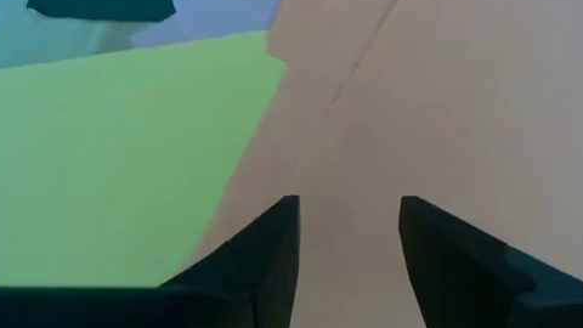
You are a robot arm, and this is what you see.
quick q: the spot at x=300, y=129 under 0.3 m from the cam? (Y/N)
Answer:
Y
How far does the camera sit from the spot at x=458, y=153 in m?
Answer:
0.133 m
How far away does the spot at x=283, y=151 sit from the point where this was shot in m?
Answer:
0.133 m
